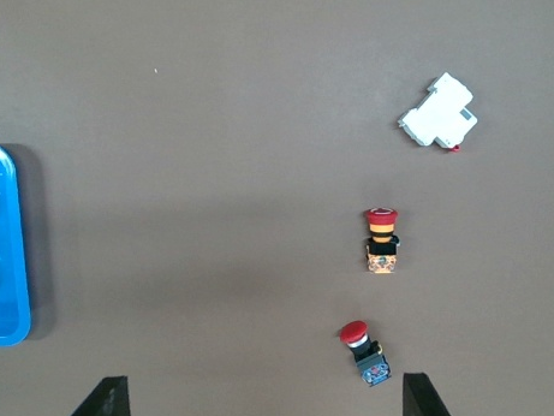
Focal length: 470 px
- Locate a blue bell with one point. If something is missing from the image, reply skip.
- skip
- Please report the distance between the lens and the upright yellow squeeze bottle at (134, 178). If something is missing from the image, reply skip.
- skip
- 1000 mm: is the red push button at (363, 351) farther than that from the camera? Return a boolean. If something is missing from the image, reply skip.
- False
